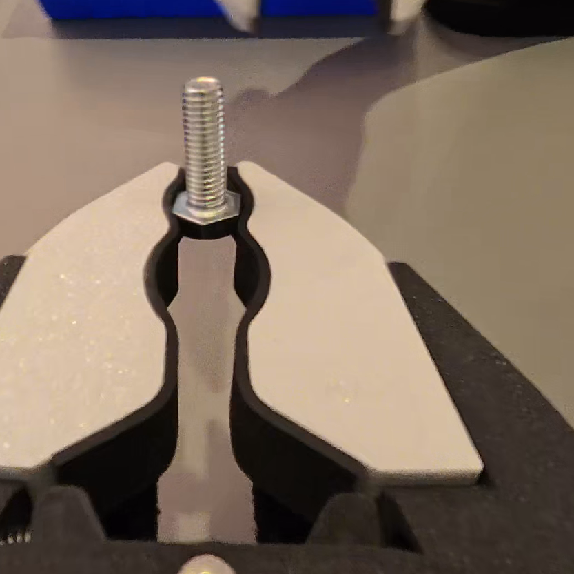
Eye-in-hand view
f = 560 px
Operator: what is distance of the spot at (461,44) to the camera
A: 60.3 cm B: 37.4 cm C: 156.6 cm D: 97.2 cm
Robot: B
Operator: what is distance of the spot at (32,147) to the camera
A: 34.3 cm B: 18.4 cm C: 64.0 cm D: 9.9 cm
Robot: A
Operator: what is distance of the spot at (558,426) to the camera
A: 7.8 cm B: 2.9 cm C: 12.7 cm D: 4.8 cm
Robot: A
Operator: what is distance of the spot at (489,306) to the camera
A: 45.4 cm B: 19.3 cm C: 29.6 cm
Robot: C
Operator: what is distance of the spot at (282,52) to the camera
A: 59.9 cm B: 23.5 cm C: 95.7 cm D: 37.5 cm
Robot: D
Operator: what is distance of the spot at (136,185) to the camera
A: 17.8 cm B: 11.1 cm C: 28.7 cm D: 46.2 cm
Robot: B
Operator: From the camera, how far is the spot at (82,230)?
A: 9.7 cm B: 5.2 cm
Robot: A
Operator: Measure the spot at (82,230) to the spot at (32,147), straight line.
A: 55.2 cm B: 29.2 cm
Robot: B
